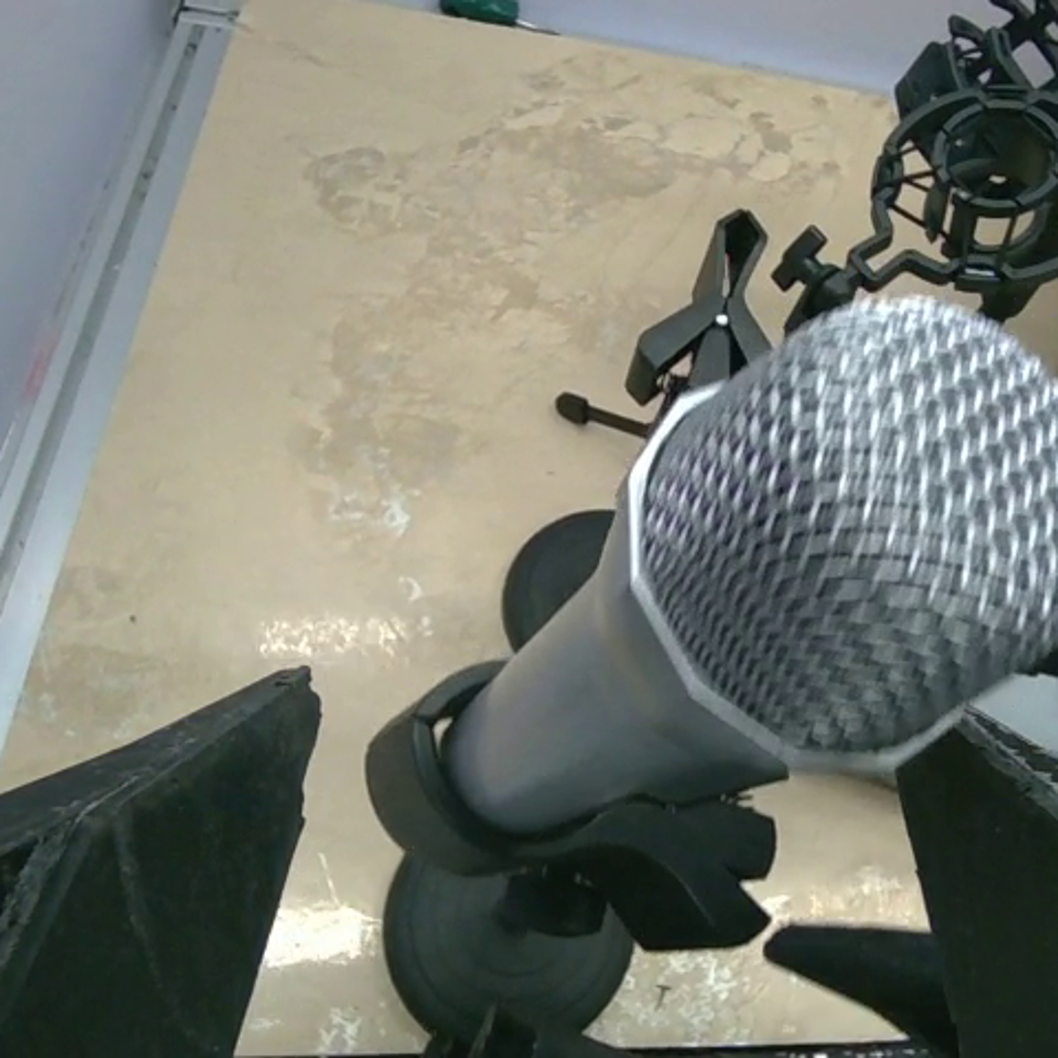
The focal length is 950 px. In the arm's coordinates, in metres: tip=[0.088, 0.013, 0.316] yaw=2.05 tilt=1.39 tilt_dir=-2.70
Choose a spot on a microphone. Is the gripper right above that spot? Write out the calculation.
Microphone: at (854, 560)
Where the gripper would land: (607, 692)
Offset right in the image ≈ 0.011 m
Offset up in the image ≈ -0.014 m, after correcting for the viewing angle (in raw pixels, the point is above the landing spot)
Image right, in the arm's axes = (cos(yaw), sin(yaw)) = (cos(2.05), sin(2.05)) = (-0.461, 0.887)
Image up, in the arm's axes = (-sin(yaw), cos(yaw)) = (-0.887, -0.461)
Move = offset right × image right + offset up × image up = 0.011 × (-0.461, 0.887) + (-0.014) × (-0.887, -0.461) = (0.007, 0.016) m
Target = tip + move = (0.088, 0.013) + (0.007, 0.016) = (0.095, 0.029) m
Length of the move = √(0.007² + 0.016²) = 0.017 m
Lined up (within 0.02 m)? 0.017 < 0.02, so yes
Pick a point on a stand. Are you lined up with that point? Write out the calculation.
Stand: at (583, 882)
Where the gripper would land: (607, 692)
Offset right in the image ≈ 0.013 m, after correcting for the viewing angle (in raw pixels, the point is left of the landing spot)
Offset up in the image ≈ -0.006 m
Image right, in the arm's axes = (cos(yaw), sin(yaw)) = (cos(2.05), sin(2.05)) = (-0.461, 0.887)
Image up, in the arm's axes = (-sin(yaw), cos(yaw)) = (-0.887, -0.461)
Move = offset right × image right + offset up × image up = 0.013 × (-0.461, 0.887) + (-0.006) × (-0.887, -0.461) = (-0.001, 0.014) m
Target = tip + move = (0.088, 0.013) + (-0.001, 0.014) = (0.087, 0.027) m
Length of the move = √((-0.001)² + 0.014²) = 0.014 m
Lined up (within 0.02 m)? 0.014 < 0.02, so yes
